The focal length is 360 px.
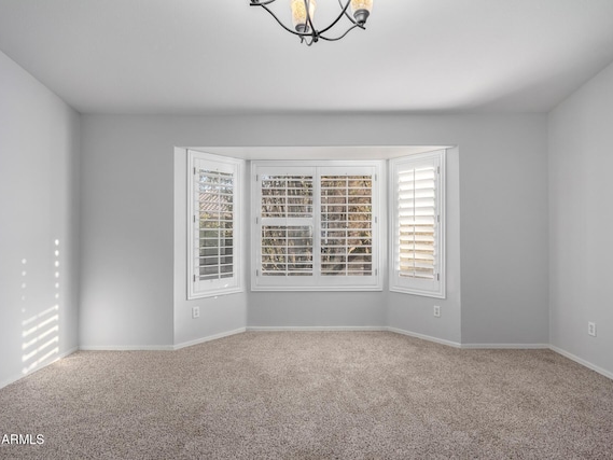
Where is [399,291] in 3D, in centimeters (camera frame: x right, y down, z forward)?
(109, 72, 420)

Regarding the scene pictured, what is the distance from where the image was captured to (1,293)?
8.96 ft

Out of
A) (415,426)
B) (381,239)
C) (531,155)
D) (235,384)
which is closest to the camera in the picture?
(415,426)

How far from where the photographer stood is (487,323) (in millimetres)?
3688

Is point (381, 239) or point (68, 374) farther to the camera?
point (381, 239)

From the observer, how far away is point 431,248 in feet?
12.8

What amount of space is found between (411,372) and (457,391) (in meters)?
0.44

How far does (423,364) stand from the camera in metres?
3.19

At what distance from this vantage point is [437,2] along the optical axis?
211cm

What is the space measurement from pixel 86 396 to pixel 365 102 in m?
3.37

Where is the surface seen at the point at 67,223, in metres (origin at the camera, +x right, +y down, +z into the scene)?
(-2.33, -0.06, 3.54)

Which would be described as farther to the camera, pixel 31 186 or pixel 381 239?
pixel 381 239

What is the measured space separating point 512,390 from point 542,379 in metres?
0.41

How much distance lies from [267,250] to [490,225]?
2.49 m

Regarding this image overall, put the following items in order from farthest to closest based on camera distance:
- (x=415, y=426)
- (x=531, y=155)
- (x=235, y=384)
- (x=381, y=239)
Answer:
1. (x=381, y=239)
2. (x=531, y=155)
3. (x=235, y=384)
4. (x=415, y=426)

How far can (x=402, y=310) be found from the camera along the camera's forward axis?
4.17 metres

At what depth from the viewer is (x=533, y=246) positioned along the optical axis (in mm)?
3655

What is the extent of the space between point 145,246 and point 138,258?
0.14m

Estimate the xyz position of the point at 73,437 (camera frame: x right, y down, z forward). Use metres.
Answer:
(-1.34, 1.20, 2.09)

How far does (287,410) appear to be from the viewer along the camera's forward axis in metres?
2.37

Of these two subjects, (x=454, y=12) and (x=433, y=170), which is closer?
(x=454, y=12)

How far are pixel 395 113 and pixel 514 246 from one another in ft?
6.03

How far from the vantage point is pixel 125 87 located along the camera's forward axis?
318 cm
